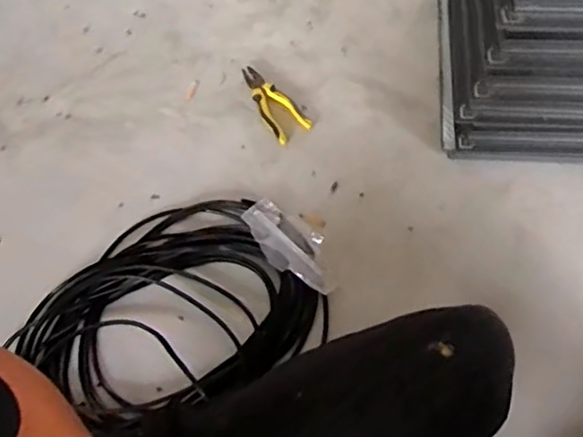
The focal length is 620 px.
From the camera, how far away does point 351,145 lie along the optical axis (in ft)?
3.933

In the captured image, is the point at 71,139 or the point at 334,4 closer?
the point at 71,139

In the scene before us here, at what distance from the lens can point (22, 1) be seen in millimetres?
1364

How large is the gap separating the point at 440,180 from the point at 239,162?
0.377 m

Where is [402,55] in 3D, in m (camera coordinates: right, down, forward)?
(0.231, -0.340, 1.270)

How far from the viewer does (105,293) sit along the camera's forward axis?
106.8 centimetres

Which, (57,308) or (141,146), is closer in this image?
(57,308)

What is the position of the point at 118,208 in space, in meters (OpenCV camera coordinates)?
(-0.311, -0.019, 1.134)

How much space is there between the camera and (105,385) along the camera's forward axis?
3.322ft

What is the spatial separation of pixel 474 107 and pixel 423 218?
22.5 centimetres

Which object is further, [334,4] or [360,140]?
[334,4]

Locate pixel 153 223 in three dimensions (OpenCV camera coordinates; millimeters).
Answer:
(-248, 9, 1131)

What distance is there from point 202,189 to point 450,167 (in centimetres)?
46.4

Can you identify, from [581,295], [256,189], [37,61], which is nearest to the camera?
[581,295]

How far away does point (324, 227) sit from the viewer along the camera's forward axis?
1.117 metres

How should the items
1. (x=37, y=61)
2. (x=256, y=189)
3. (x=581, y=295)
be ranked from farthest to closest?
(x=37, y=61) > (x=256, y=189) > (x=581, y=295)

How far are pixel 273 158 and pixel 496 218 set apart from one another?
1.393 feet

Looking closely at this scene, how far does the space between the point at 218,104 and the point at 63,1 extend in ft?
1.463

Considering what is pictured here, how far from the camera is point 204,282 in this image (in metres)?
1.076

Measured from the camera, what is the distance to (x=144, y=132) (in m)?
1.191

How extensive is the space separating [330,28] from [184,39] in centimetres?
30.7

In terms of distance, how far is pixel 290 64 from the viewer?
128.9 cm

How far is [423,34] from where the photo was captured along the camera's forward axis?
127.2cm
